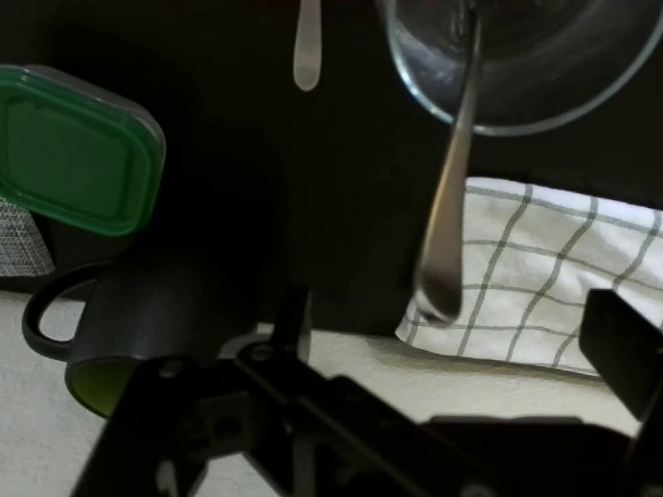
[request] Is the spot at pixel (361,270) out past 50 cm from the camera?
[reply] no
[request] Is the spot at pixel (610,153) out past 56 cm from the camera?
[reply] no
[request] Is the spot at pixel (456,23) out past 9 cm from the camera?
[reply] yes
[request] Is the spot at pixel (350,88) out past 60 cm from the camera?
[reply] no
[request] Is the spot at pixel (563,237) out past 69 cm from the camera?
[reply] no
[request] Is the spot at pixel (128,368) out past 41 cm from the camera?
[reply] no
